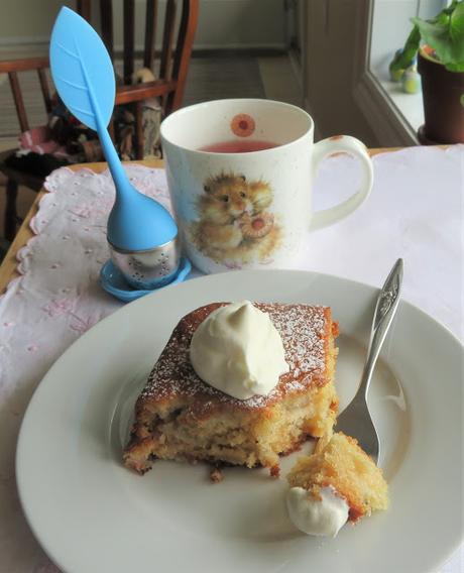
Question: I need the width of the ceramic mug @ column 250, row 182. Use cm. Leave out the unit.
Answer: 9.3

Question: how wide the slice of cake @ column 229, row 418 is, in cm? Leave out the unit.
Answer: 8.3

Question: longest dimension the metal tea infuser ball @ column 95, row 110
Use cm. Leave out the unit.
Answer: 15.9

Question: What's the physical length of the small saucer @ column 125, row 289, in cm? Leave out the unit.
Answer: 5.0

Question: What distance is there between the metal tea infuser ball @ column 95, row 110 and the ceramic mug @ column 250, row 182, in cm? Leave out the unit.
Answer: 9.0

